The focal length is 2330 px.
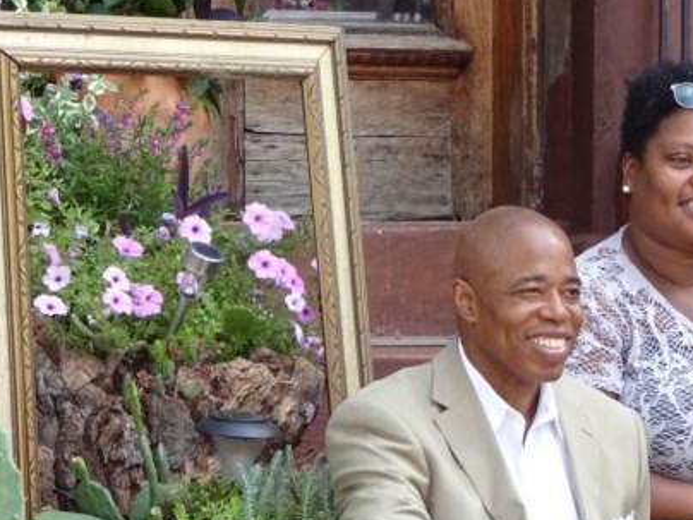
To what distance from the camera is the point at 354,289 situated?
5.18 metres

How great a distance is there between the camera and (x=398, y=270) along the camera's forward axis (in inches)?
238

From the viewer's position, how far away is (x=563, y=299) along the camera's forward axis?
418cm

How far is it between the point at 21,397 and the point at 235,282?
644 mm

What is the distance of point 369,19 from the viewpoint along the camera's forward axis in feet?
22.6

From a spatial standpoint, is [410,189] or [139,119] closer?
[139,119]

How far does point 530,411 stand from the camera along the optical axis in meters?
4.29

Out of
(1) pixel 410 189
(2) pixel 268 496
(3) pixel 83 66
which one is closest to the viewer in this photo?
(2) pixel 268 496

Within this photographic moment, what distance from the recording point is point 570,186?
6.35 metres

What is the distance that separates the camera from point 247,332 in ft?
16.8

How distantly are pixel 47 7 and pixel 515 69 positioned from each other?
1635 mm

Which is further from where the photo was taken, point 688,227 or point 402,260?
point 402,260

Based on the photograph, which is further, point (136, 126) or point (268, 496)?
point (136, 126)

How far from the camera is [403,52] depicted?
6.75m

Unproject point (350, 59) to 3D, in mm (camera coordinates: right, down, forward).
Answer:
(14, -574, 6730)

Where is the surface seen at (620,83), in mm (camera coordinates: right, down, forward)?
(737, -477, 6287)

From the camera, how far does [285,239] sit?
533 centimetres

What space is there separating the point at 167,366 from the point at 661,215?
1086 mm

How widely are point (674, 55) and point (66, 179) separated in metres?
1.90

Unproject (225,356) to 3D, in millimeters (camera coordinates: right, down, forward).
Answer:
(-261, 208, 5070)

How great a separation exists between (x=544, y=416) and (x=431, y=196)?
2573 mm

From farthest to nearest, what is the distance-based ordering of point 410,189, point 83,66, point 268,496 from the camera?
point 410,189, point 83,66, point 268,496

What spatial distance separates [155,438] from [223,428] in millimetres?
242
